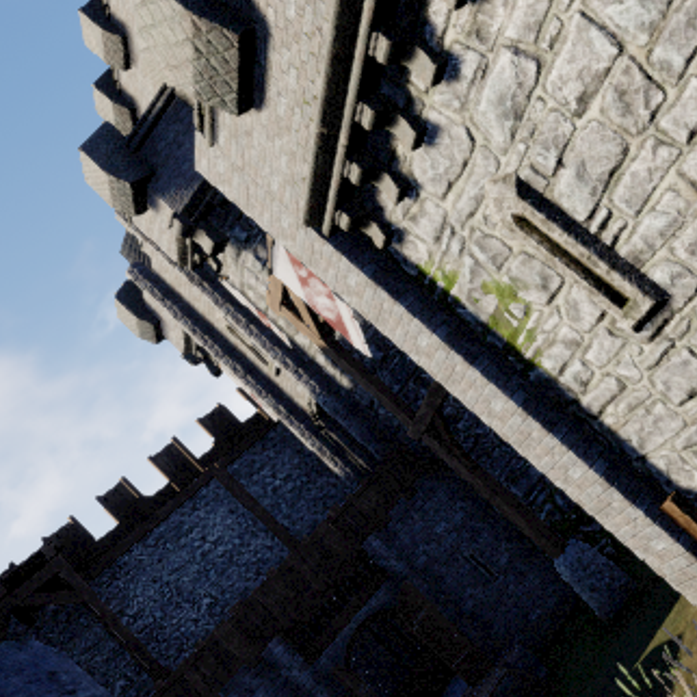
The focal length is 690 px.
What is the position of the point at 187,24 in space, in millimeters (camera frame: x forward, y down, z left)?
(9210, -4193, 2012)

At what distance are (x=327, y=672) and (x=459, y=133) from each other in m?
11.8

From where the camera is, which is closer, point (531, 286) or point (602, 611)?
point (531, 286)

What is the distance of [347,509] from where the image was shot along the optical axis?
17.0 metres

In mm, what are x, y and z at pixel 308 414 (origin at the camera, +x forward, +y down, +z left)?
(22117, 2036, 1097)

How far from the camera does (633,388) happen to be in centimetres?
866

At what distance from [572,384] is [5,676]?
43.4ft

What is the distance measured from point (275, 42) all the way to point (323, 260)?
344cm

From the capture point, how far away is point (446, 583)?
16.4 m

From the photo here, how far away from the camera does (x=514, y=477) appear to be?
16581 mm

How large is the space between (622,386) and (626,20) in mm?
4610

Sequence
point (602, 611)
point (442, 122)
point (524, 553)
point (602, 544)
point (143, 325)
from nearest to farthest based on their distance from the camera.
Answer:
point (442, 122)
point (602, 611)
point (602, 544)
point (524, 553)
point (143, 325)

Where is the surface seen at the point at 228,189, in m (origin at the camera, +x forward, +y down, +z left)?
(12.08, -2.72, 1.95)

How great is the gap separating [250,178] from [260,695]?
10415 mm

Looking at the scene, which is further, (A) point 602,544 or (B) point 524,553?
(B) point 524,553

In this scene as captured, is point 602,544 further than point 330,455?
No

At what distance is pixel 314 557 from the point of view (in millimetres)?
16334

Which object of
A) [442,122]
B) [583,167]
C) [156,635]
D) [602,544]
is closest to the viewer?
[583,167]

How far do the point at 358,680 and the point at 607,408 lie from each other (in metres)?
9.09

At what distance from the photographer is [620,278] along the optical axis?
25.0 ft

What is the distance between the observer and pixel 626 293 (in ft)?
25.2

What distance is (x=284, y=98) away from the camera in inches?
375

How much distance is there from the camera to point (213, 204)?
1928 cm
